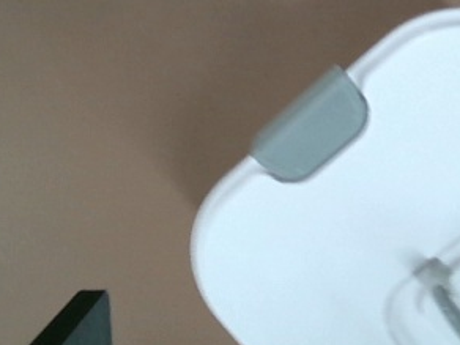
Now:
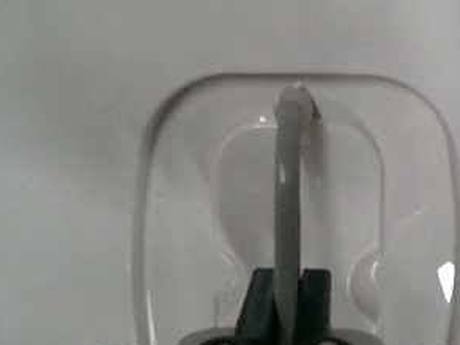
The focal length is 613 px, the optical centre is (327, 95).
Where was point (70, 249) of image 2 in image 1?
out of view
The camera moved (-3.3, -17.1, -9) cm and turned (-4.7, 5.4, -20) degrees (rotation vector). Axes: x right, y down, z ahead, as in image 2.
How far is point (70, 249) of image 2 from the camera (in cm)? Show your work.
In image 1: out of view, so can't triangulate
Depth by eye ≈ 22.3 cm
